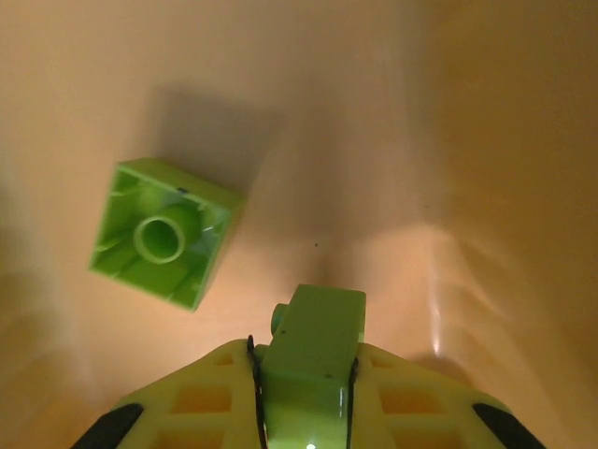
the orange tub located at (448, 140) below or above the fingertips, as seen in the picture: above
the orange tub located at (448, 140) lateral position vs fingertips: 4.1 cm to the right
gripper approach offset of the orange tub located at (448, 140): 3.8 cm
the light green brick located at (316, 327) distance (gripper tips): 1.4 cm
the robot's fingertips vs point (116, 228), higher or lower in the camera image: lower
